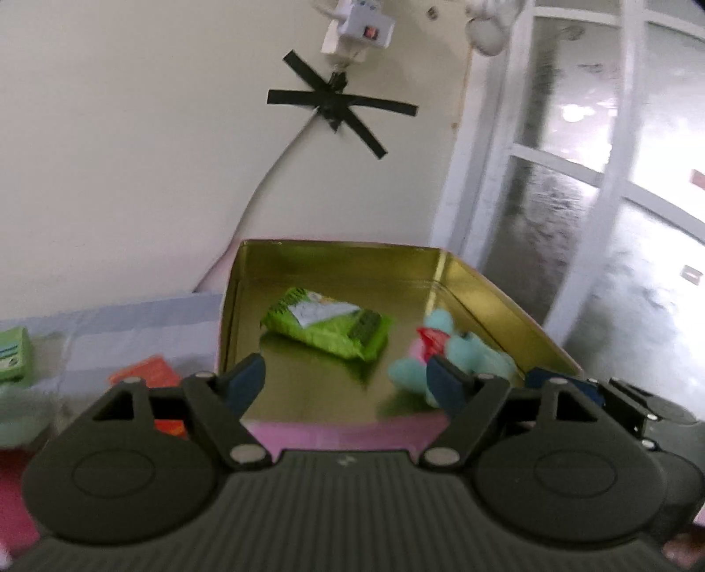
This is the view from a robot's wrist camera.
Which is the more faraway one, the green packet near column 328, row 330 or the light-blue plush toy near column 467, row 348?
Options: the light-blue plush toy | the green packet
the green packet

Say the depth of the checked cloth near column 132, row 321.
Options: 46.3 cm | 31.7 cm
31.7 cm

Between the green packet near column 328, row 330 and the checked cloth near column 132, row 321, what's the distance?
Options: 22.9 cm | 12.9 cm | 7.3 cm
22.9 cm

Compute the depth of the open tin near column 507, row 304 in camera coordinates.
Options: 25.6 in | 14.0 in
14.0 in

